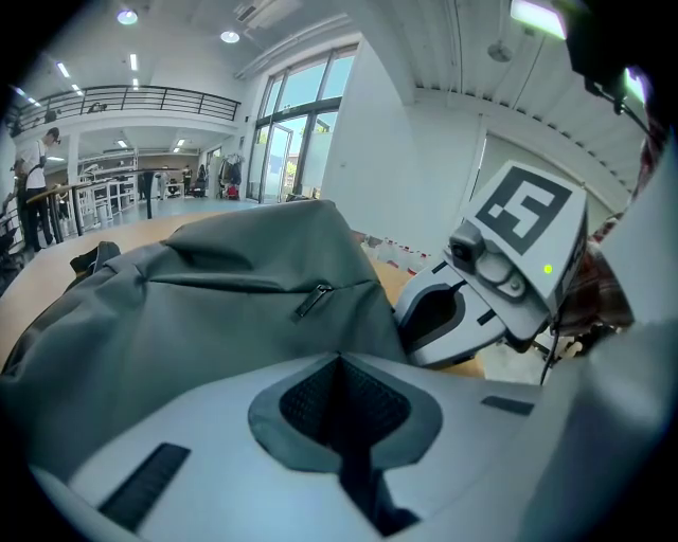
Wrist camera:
Prompt: What's the camera depth reading for point (482, 266)?
Response: 0.3 feet.

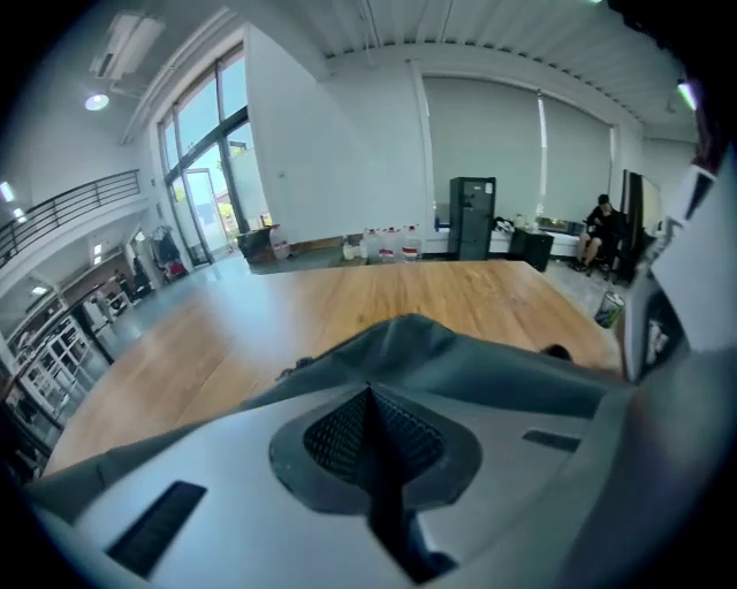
Prompt: What's the camera depth reading for point (493, 331)?
Response: 0.6 feet.

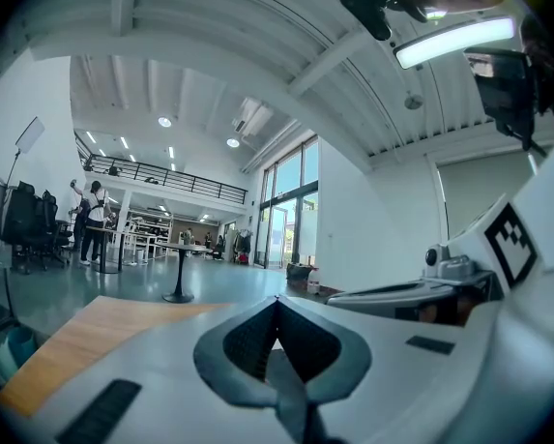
Prompt: What's the camera depth reading for point (319, 284)?
Response: 9.5 feet.

